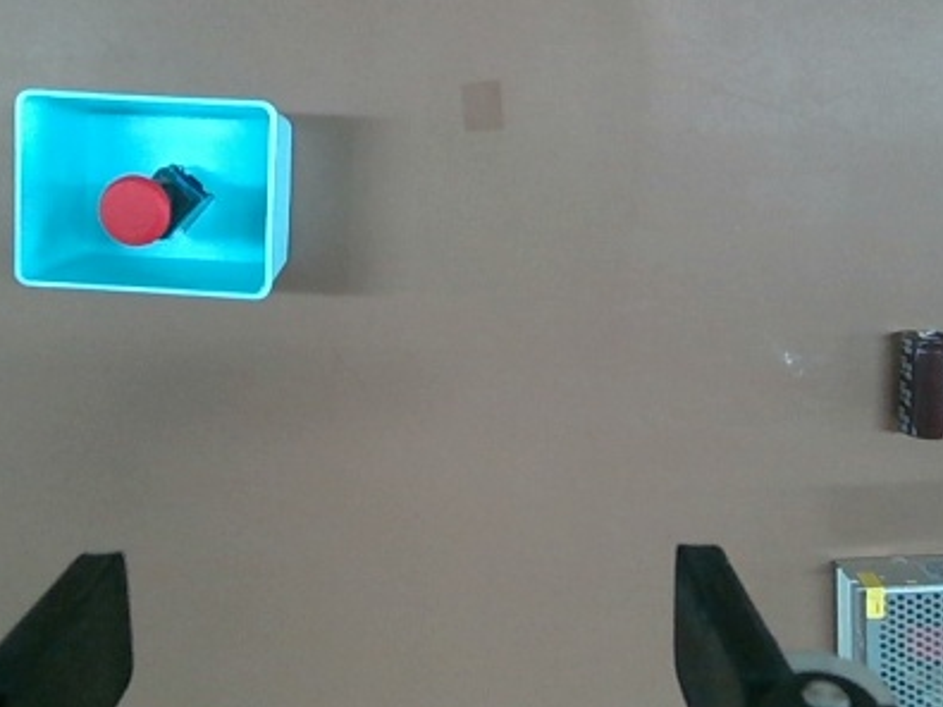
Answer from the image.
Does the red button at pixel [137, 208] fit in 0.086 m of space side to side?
Yes.
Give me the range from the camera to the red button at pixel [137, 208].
It's about 49.5 cm away.
